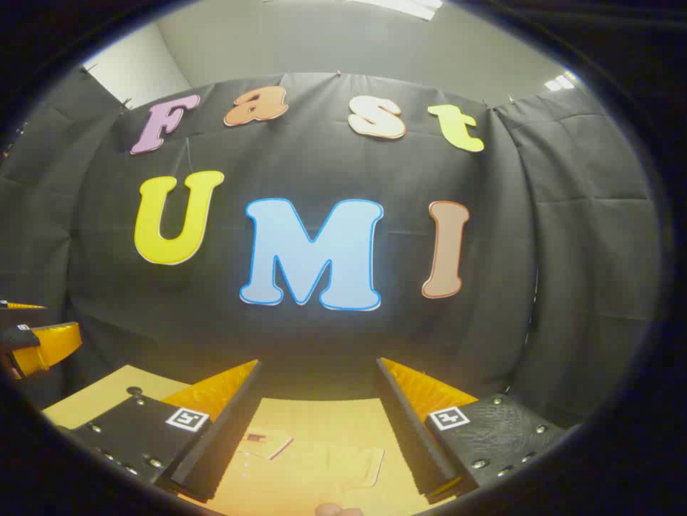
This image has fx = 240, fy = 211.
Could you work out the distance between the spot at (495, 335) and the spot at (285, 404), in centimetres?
The spot at (285, 404) lies at a distance from the spot at (495, 335) of about 71.9 centimetres.
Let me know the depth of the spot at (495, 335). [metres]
Measured from the camera, the spot at (495, 335) is 0.620 metres away.
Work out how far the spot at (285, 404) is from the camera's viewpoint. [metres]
The range from the camera to the spot at (285, 404) is 0.522 metres.
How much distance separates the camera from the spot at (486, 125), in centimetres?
The distance from the camera to the spot at (486, 125) is 71.1 centimetres.
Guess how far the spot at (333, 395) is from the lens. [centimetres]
From where the picture was taken, the spot at (333, 395) is about 57.2 centimetres away.
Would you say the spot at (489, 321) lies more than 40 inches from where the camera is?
Nope.
